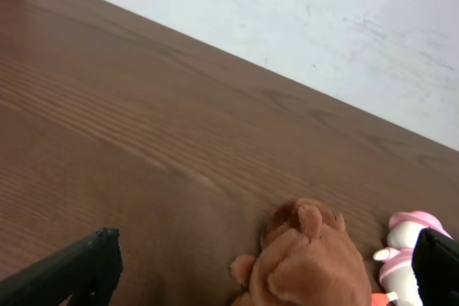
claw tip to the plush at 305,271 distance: 101 millimetres.
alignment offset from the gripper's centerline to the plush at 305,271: Right 26 millimetres, down 79 millimetres.
